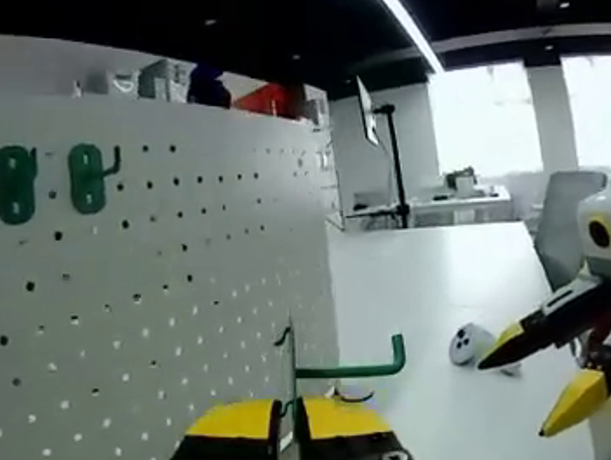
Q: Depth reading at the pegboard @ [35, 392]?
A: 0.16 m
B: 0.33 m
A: A
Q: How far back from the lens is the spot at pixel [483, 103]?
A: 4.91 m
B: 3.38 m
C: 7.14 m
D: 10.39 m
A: A
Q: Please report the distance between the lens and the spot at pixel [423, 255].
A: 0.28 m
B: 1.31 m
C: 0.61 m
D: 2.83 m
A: B
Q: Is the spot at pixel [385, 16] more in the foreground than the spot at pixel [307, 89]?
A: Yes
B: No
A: A
